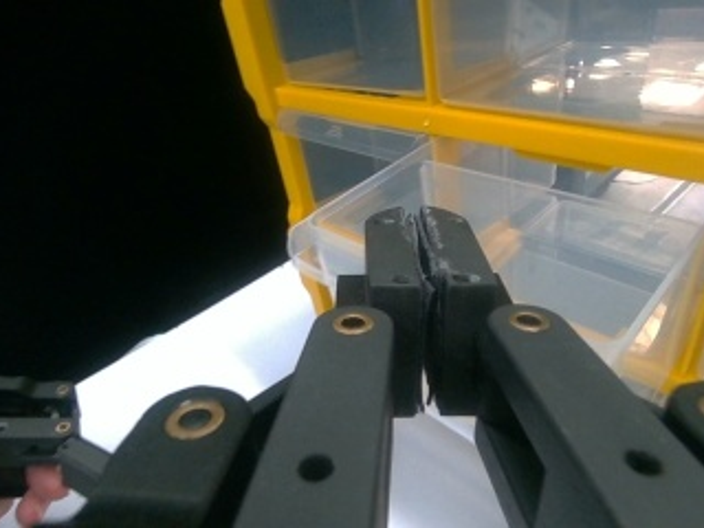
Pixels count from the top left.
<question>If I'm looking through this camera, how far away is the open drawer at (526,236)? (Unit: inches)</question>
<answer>7.9 inches</answer>
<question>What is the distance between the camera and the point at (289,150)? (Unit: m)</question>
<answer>0.318 meters</answer>
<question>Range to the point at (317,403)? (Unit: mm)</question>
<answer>58 millimeters</answer>
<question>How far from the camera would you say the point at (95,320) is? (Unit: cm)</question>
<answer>58.3 centimeters</answer>
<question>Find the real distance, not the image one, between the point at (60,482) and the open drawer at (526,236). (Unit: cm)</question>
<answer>22.3 centimeters</answer>
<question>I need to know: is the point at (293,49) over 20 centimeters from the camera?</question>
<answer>yes</answer>
